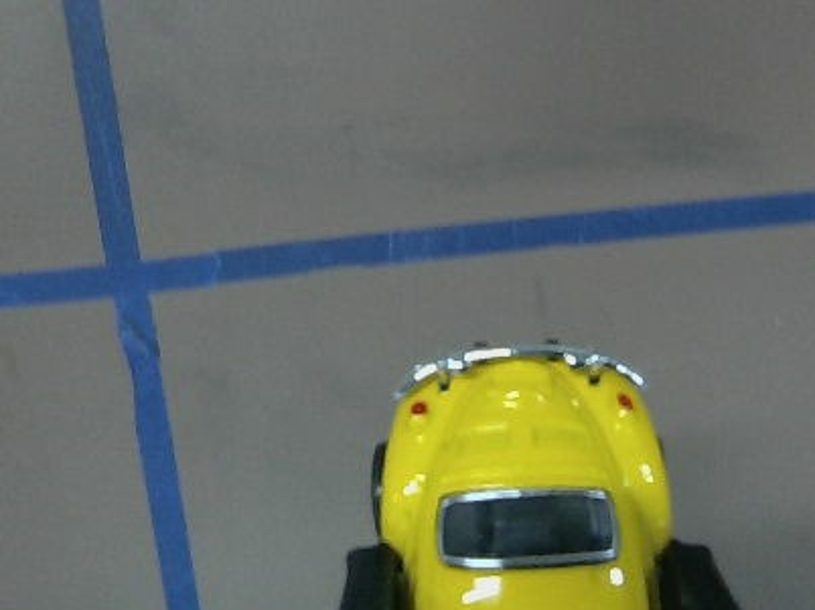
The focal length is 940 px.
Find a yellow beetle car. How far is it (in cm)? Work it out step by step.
Pixel: (520, 473)
Edge pixels: (388, 545), (665, 545)
Span in the image = 665 - 388 = 277 px
True span ≈ 4.5 cm
Depth = focal length × true span / span in the image = 940 × 4.5 / 277 = 15.3 cm
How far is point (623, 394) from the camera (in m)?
0.157
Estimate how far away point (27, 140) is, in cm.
26.5
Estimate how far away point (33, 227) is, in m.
0.270
